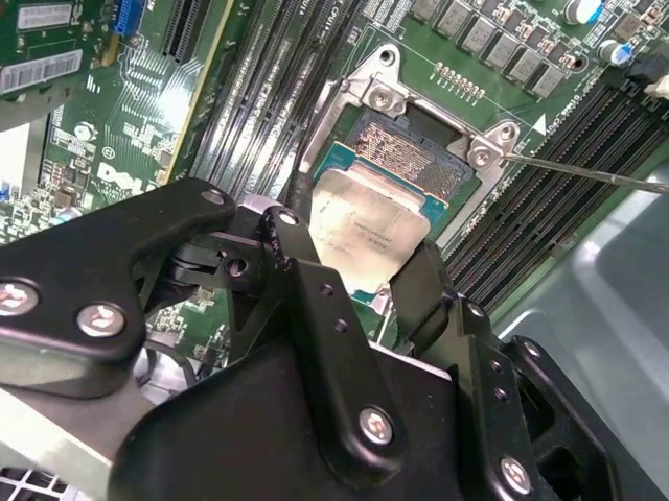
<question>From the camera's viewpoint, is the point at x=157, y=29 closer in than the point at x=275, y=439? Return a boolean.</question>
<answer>false</answer>
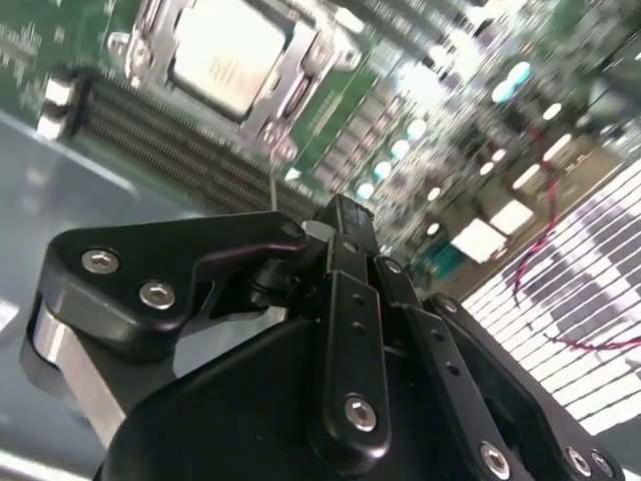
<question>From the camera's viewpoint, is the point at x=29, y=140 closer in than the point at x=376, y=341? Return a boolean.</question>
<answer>false</answer>
